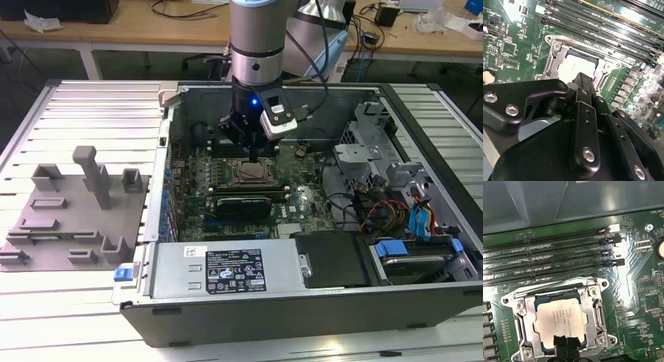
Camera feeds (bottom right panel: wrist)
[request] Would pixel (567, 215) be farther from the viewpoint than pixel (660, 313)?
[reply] no
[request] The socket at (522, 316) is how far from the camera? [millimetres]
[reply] 201 mm
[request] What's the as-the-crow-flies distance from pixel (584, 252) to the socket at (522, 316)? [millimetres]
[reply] 85 mm
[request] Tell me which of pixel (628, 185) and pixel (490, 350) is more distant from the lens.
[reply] pixel (490, 350)
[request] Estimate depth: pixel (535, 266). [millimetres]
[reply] 202 mm
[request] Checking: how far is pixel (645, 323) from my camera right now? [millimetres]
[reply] 223 mm
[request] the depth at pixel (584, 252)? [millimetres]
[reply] 207 mm
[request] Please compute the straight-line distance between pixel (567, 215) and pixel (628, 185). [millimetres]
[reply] 69 mm
